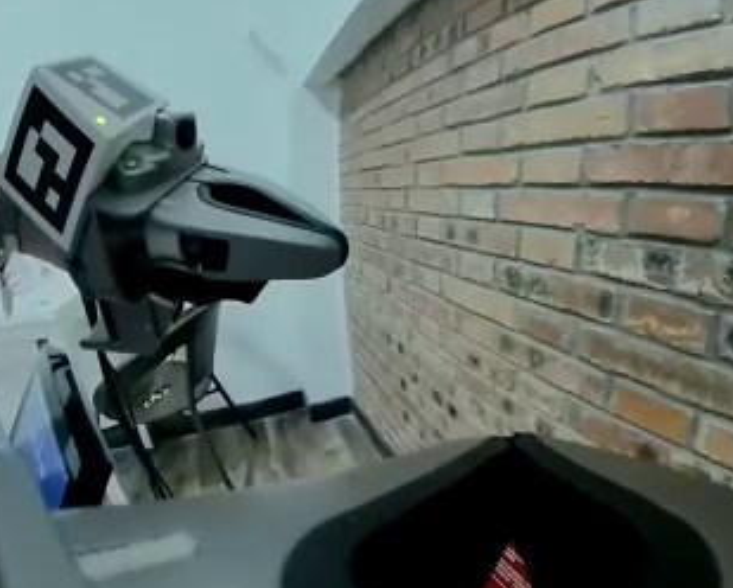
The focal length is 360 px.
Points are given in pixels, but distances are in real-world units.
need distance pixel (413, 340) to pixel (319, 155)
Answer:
~90.8 cm
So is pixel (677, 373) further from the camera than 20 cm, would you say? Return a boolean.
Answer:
true
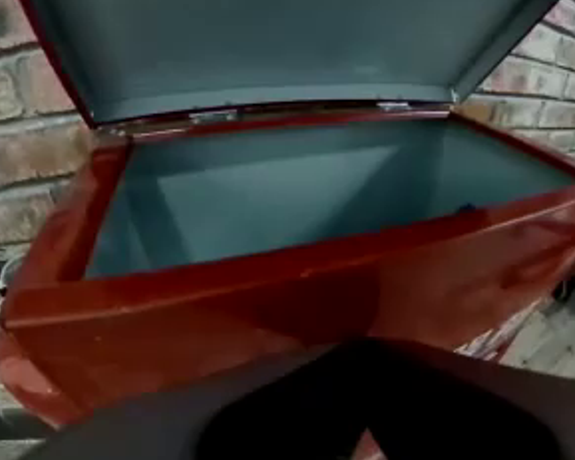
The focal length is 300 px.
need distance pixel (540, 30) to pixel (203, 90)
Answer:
~46.0 cm
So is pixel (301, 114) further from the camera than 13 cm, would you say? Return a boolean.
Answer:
true
